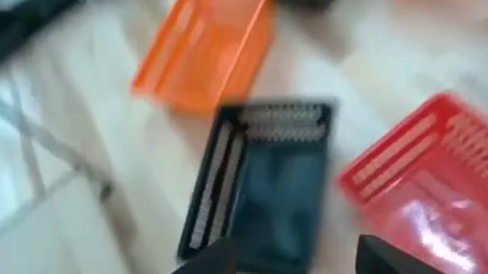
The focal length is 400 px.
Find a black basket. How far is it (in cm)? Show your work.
Position in the image: (262, 175)
Edges: (200, 170), (322, 194)
Apparent size = √((322 - 200)² + (194 - 170)²) = 124 px
Physical size ≈ 11.3 cm
Depth = focal length · physical size / apparent size = 400 · 11.3 / 124 = 36.5 cm
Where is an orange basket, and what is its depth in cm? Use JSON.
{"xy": [199, 66], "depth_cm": 48.1}
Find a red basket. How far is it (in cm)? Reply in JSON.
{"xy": [456, 195], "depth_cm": 32.9}
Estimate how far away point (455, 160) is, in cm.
34.0
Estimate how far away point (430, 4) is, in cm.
40.9
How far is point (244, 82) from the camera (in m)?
0.42
